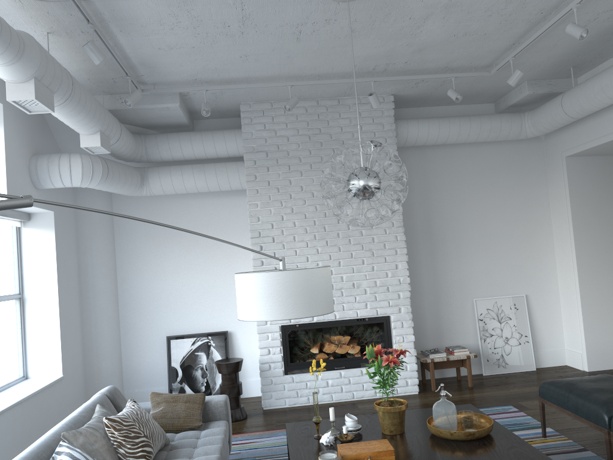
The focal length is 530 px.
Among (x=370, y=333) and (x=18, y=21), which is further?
(x=370, y=333)

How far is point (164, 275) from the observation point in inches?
238

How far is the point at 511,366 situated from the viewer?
6.20 metres

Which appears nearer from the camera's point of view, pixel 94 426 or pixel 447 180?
pixel 94 426

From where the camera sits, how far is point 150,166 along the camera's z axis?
611 centimetres

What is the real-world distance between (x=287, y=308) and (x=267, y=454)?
96.9 inches

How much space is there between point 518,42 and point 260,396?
14.6ft

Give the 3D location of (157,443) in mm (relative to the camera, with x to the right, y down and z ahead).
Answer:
(-875, 1255, 3122)

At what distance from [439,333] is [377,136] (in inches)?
95.5

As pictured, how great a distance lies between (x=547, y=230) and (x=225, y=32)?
4568mm

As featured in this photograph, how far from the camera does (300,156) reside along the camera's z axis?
5.67 meters

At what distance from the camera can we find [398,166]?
18.8 ft

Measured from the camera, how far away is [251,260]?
6.13m

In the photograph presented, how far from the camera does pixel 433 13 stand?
12.8 feet

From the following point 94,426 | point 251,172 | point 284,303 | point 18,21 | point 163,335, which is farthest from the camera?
point 163,335

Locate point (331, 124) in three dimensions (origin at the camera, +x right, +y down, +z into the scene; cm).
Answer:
(27, -113, 570)

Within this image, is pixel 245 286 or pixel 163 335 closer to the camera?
pixel 245 286

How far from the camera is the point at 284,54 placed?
4.43 meters

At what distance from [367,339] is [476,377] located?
59.6 inches

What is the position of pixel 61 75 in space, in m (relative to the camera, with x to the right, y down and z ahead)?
(-1.61, -1.01, 3.48)

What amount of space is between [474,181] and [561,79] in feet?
4.72

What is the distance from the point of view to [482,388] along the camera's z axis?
18.4ft

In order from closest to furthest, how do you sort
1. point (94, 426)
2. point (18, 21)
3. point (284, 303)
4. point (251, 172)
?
point (284, 303)
point (94, 426)
point (18, 21)
point (251, 172)
